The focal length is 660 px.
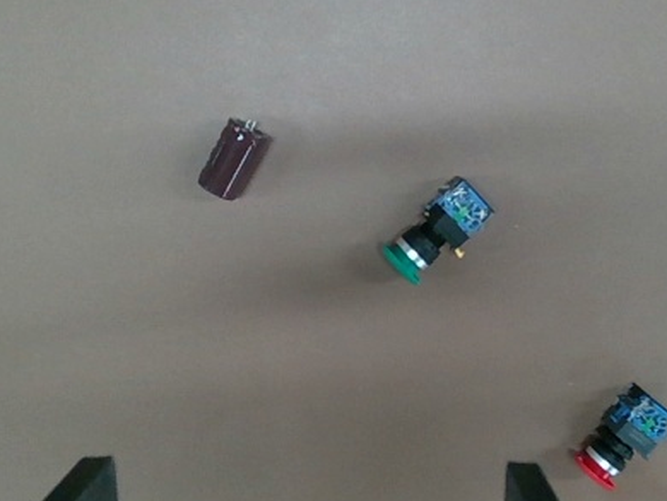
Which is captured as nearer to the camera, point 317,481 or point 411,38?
point 411,38

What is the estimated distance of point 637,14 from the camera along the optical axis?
445 millimetres

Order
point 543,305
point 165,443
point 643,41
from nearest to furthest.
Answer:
point 643,41, point 543,305, point 165,443

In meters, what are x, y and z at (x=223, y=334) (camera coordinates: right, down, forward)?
(-0.084, 0.064, 0.513)

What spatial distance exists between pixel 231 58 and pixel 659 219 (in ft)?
1.092

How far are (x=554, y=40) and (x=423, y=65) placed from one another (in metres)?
0.094

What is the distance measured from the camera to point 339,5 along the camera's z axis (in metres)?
0.451

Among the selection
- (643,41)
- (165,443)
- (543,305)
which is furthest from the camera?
(165,443)

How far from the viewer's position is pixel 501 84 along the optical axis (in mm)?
460

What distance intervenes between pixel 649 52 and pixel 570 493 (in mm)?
351

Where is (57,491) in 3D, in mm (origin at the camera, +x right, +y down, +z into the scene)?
(-55, 48, 135)

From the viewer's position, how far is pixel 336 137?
47.3 cm

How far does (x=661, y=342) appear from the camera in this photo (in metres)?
0.504

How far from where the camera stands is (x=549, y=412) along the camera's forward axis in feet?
1.711

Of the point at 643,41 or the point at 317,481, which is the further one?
the point at 317,481

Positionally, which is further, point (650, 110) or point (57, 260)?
point (57, 260)

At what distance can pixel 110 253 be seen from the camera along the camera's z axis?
0.500 metres

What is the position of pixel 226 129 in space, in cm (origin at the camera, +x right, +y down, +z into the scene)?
(-7.3, -8.4, 45.6)

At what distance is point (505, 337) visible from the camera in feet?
1.663

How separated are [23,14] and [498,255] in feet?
1.242

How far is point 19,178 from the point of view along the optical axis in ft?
1.603

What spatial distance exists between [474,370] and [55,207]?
33.9 centimetres

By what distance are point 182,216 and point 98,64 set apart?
0.397ft
